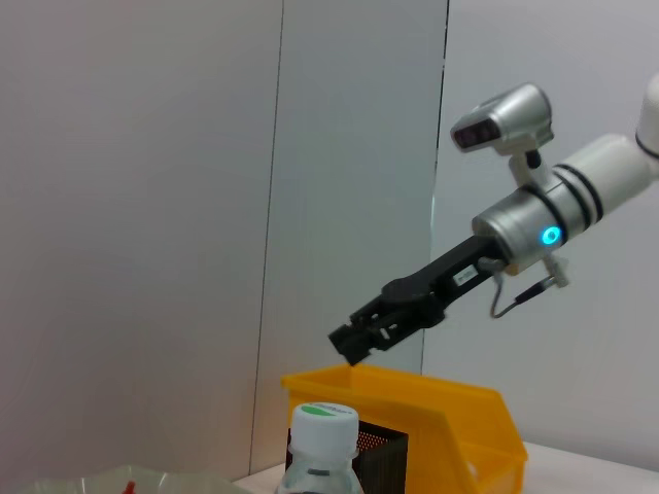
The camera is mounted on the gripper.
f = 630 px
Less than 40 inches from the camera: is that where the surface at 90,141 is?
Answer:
Yes.
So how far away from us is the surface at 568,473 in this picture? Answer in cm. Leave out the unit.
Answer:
78.1
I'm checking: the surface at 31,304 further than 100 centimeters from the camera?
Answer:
No.
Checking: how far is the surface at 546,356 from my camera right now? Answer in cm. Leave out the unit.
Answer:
93.2
